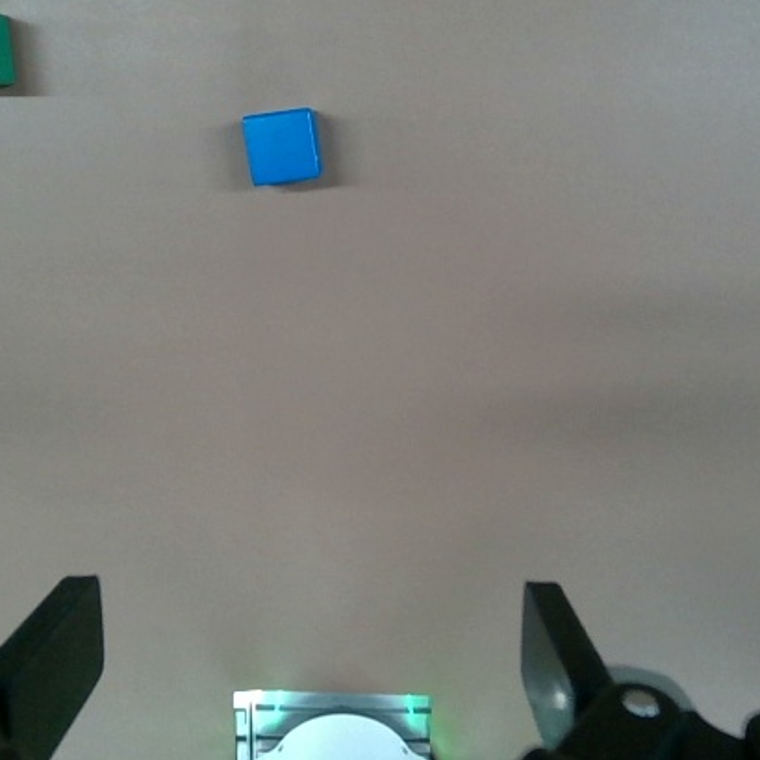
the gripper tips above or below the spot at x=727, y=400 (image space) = below
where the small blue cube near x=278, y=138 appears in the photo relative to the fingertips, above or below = above
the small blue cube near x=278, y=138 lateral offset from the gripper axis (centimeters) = 5 to the left
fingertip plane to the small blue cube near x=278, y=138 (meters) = 0.37
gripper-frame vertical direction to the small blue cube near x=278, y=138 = up
